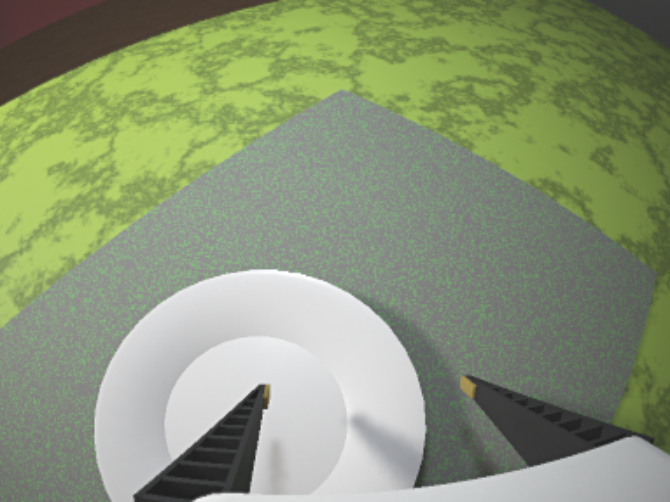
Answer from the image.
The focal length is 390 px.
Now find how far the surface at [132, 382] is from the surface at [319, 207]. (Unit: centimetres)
approx. 16.4 cm
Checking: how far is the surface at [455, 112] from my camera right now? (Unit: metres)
approx. 0.346 m
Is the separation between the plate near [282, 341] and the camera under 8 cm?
no
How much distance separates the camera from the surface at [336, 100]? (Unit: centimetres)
approx. 34.9 cm
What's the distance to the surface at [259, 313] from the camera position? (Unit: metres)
approx. 0.208 m
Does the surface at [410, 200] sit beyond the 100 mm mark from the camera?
yes
